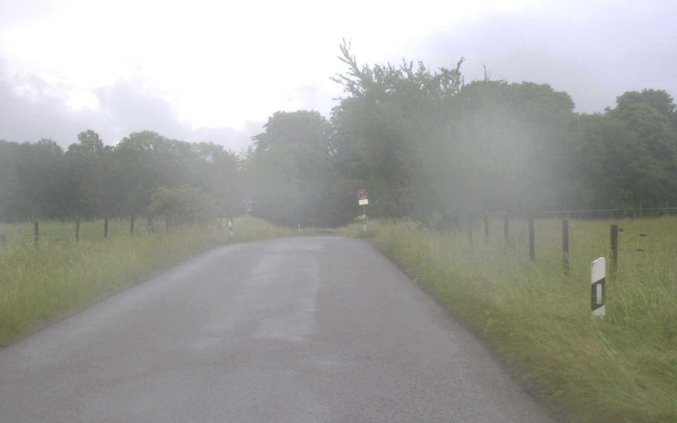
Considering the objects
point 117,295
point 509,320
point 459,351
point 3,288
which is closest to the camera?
point 459,351

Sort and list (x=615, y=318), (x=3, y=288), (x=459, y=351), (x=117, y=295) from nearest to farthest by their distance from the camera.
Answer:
(x=615, y=318)
(x=459, y=351)
(x=3, y=288)
(x=117, y=295)

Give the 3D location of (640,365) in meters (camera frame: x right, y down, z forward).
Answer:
(2.28, 1.16, 9.69)

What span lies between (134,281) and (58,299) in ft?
18.8

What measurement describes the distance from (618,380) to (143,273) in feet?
56.0

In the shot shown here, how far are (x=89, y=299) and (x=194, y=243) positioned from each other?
1673 centimetres

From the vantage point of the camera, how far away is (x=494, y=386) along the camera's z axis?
414 inches

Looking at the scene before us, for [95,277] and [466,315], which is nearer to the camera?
[466,315]

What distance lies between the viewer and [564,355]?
9817 millimetres

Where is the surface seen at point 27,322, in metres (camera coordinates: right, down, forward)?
(-3.55, 1.26, 14.65)

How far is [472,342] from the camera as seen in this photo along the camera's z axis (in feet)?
45.2

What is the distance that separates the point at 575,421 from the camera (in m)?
9.42

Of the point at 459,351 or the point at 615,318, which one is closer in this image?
the point at 615,318

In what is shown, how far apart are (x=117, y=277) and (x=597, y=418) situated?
15614 mm

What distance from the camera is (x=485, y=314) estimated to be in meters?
16.8

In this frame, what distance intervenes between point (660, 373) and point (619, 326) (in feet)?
7.73

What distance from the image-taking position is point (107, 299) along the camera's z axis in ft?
65.2

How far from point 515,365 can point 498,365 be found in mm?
497

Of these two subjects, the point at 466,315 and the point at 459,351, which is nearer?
the point at 459,351

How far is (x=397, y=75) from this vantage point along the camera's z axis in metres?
54.9

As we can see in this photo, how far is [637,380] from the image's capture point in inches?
347

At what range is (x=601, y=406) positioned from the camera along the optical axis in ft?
29.2

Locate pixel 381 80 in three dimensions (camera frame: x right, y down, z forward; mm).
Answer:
(1887, -5689, 56063)
